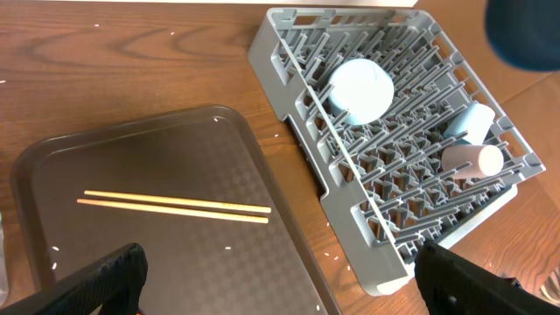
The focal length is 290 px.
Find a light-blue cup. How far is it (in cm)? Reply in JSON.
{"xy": [467, 122], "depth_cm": 58.7}
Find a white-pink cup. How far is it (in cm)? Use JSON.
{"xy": [473, 159], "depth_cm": 52.6}
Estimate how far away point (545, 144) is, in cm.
73.4
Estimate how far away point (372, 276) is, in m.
0.41
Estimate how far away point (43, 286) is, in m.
0.29
